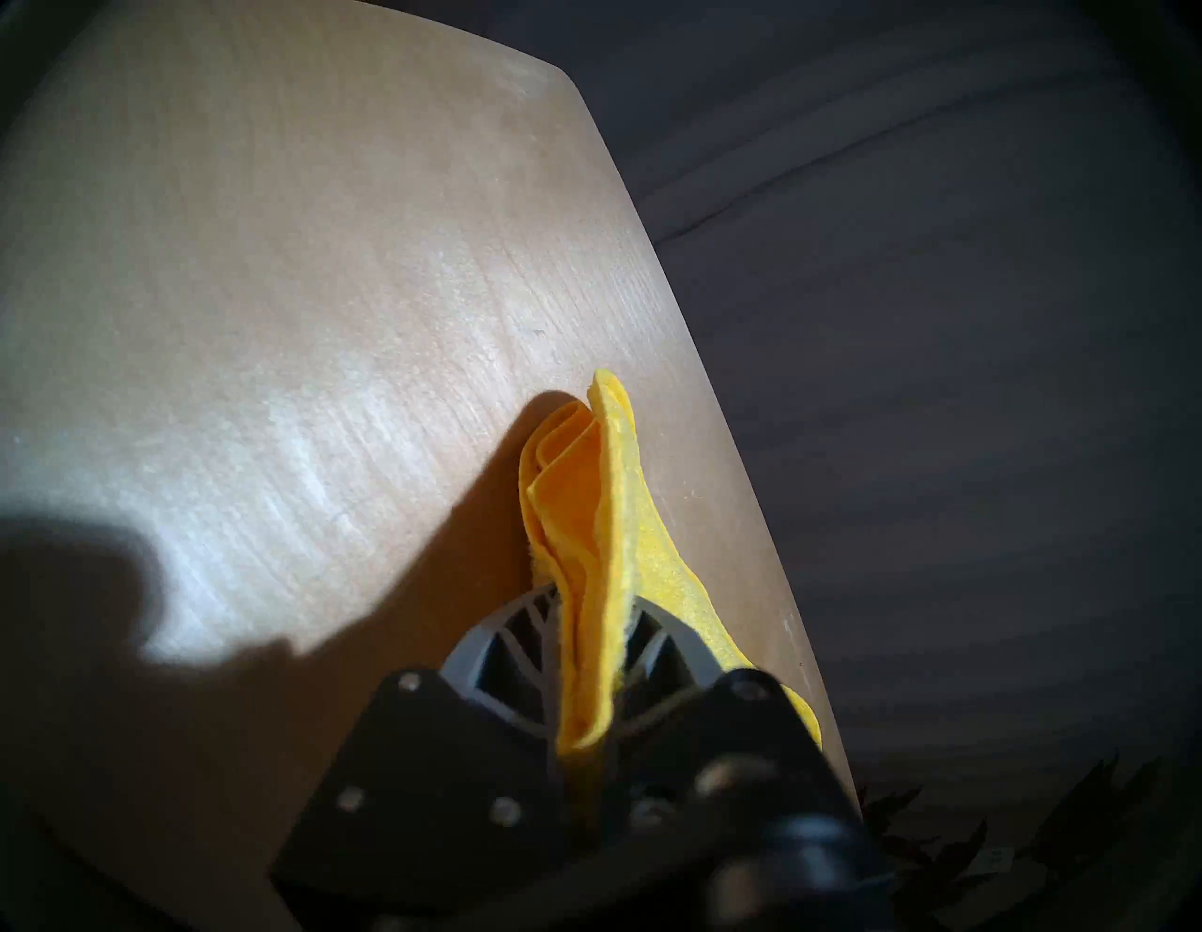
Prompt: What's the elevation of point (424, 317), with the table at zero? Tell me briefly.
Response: Its height is 0 millimetres.

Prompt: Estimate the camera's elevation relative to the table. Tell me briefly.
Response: It's 125 millimetres up.

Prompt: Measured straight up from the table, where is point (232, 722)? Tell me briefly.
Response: Its height is 0 millimetres.

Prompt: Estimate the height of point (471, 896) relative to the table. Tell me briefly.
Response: It's 79 millimetres up.

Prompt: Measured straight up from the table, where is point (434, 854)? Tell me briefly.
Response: It's 72 millimetres up.

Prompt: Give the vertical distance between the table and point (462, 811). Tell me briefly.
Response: It's 71 millimetres up.

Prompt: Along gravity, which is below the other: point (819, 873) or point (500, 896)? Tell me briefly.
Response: It's point (500, 896).

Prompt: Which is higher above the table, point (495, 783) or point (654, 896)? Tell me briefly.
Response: Point (654, 896) is higher.

